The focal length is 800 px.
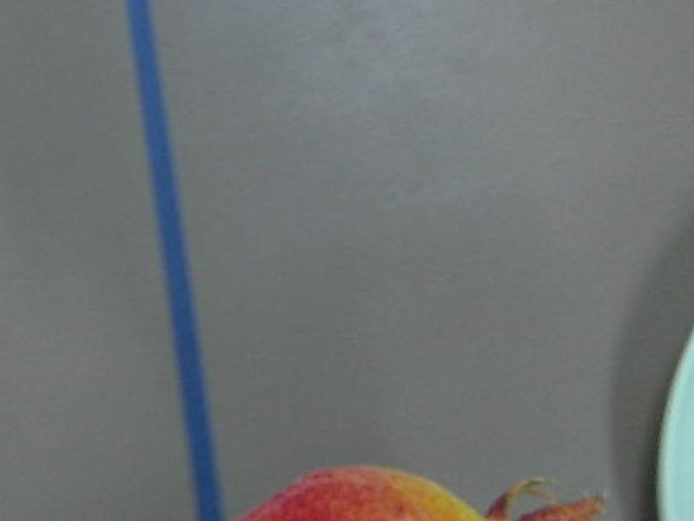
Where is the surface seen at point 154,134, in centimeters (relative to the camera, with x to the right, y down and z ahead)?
(-8.1, -5.3, 32.9)

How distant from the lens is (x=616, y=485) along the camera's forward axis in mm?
303

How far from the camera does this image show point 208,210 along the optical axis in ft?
1.062

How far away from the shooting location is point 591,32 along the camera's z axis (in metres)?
0.326

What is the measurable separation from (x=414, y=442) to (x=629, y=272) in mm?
105

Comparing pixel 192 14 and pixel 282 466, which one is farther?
pixel 192 14

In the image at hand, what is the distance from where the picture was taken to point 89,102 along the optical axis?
0.333m

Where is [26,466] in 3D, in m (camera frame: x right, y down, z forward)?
(-0.128, 0.082, 0.314)

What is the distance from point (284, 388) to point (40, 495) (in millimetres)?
106

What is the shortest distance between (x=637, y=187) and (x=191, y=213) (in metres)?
0.177

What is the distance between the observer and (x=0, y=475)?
0.315m

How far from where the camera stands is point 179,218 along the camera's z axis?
324 mm

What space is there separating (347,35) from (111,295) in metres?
0.145

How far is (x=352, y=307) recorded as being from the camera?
31.6 centimetres

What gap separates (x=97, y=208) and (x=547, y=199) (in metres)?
0.182

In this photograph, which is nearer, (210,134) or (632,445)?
(632,445)

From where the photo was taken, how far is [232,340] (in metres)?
0.317

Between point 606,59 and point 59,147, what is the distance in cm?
22.8

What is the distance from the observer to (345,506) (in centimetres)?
16.8

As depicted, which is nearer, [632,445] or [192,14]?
[632,445]

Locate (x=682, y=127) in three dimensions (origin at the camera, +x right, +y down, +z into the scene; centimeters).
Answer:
(13.1, -5.2, 31.9)
